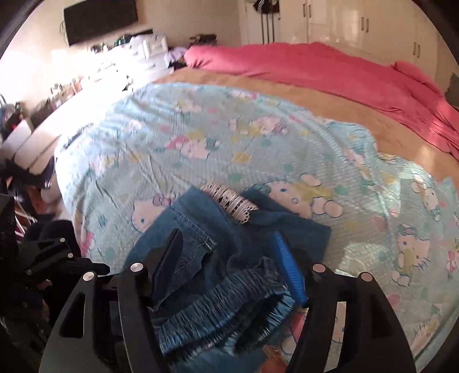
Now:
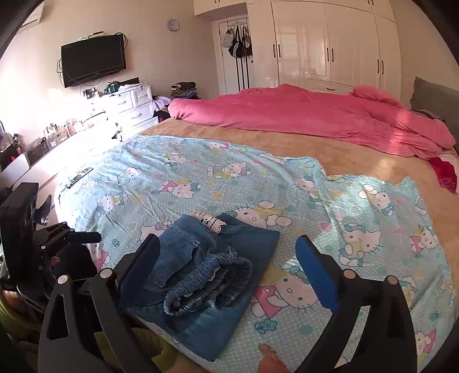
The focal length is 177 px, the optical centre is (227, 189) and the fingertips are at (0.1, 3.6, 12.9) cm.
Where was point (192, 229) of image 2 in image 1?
[203, 215]
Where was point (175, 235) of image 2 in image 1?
[177, 223]
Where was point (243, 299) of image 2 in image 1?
[272, 333]
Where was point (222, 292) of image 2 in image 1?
[246, 330]
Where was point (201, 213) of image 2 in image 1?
[220, 188]
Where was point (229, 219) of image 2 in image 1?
[259, 199]
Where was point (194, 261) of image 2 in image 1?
[205, 275]
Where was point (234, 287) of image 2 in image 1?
[265, 322]
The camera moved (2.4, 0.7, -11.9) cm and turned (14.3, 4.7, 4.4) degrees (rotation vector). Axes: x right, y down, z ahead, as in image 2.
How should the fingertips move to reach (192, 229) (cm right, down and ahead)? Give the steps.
In image 1: (203, 215)
Lens distortion: small
With the camera's turn undone = (203, 215) rotated by (-14.3, -4.7, -4.4) degrees = (190, 266)
Disparity in y = 266 - 229 = 37 px
Pixels from centre = 266 - 189 = 77 px
Depth = (focal length × move down - pixels from centre × move ahead) / disparity = (177 × 0.7 - 77 × (-11.9)) / 37 = (123.9 - (-916.3)) / 37 = 1040.2 / 37 = 28.1 cm
Right of the camera ≈ -5.8 cm
Down from the camera ≈ 6.7 cm
From the fingertips = (right, down, depth) - fingertips = (-5.8, 6.7, 28.1) - (0.1, 3.6, 12.9) = (-5.9, 3.1, 15.2) cm
Between the fingers? no
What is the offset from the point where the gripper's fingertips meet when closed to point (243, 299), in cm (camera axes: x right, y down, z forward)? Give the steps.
In image 1: (272, 333)
Lens distortion: too large to triangulate
Depth by eye ≈ 20.6 cm
Right of the camera ≈ 2.1 cm
Down from the camera ≈ 15.1 cm
From the fingertips = (right, down, depth) - fingertips = (2.1, 15.1, 20.6) - (0.1, 3.6, 12.9) = (2.0, 11.5, 7.7) cm
Between the fingers? no
